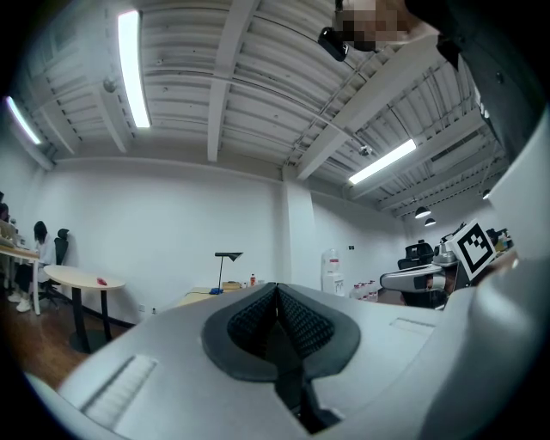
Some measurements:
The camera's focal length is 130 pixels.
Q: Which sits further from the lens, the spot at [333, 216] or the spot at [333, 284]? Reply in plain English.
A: The spot at [333, 216] is deeper.
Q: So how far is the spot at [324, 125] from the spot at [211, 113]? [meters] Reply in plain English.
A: It's about 1.71 m.
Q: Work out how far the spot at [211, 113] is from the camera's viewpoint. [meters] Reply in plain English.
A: 1.27 m.
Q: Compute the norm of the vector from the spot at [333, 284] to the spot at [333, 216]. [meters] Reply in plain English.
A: Estimated: 1.59 m.
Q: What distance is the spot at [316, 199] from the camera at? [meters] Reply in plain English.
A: It's 2.91 m away.
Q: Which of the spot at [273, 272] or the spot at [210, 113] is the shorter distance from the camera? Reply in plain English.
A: Pretty sure it's the spot at [210, 113].
